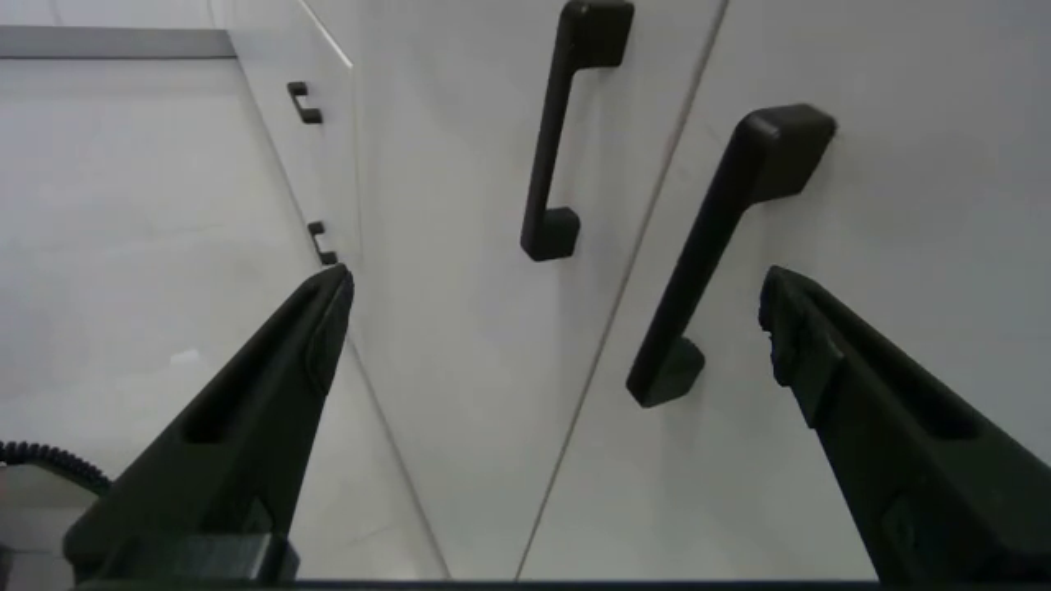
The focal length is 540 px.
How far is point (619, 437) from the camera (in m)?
0.232
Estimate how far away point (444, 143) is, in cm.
34.0
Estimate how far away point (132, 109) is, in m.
1.464
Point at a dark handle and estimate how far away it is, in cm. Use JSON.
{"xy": [782, 133], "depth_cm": 12.1}
